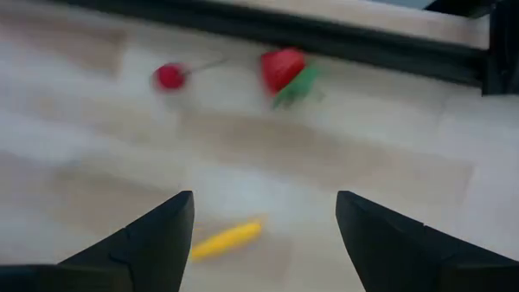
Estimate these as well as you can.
Query: An arrow in the image starts at the red berry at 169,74 and ends at the red strawberry at 283,61. Ignoring vertical movement, which way does it point, right or left?
Result: right
Query: If the camera rolled a half turn around its lens axis, which side of the image would the red berry be on, left or right?
Result: right
